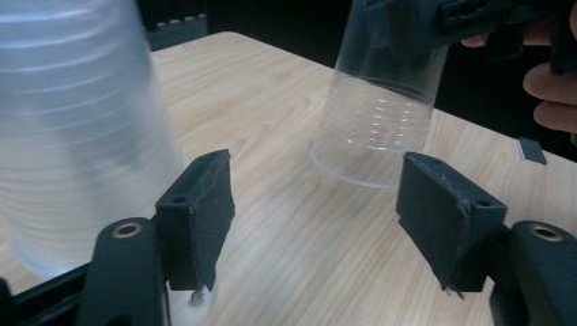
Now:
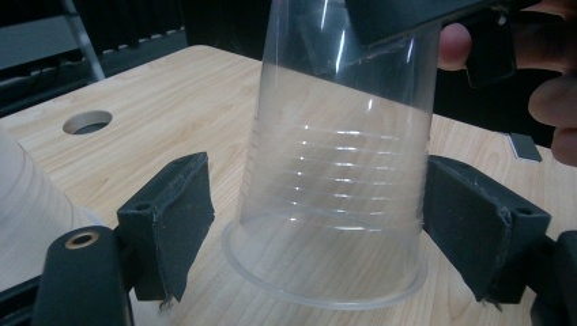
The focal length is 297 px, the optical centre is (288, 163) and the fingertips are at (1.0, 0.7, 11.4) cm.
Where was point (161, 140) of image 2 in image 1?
[198, 114]
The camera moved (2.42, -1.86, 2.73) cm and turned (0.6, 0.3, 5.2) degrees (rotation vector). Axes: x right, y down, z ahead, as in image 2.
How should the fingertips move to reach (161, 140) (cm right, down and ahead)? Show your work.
In image 1: (198, 114)
Lens distortion: small
Corrected for the turn = (198, 114) rotated by (-0.6, -0.3, -5.2) degrees = (193, 126)
Disparity in x = 193 - 161 = 32 px
Pixels from centre = 193 - 288 = -95 px
Depth = (focal length * move right - pixels from centre * move ahead) / disparity = (297 * 2.42 - (-95) * 2.73) / 32 = (718.74 - (-259.35)) / 32 = 978.09 / 32 = 30.6 cm
Right of the camera = (x - centre x) * depth / focal length = (161 - 288) * 30.6 / 297 = -13.1 cm
Down from the camera = (y - centre y) * depth / focal length = (140 - 163) * 30.6 / 297 = -2.4 cm
From the fingertips = (right, down, depth) - fingertips = (-13.1, -2.4, 30.6) - (1.0, 0.7, 11.4) = (-14.1, -3.1, 19.2) cm
Between the fingers? no
